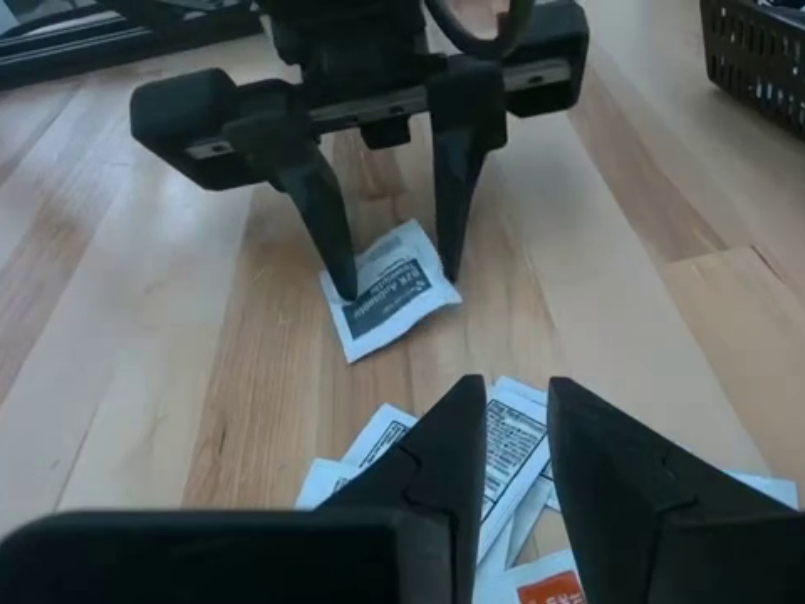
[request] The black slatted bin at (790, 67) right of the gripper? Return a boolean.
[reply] True
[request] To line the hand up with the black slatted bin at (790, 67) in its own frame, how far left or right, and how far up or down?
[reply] Right by 12.9 cm, then up by 6.8 cm
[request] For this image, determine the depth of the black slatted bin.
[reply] 23.0 cm
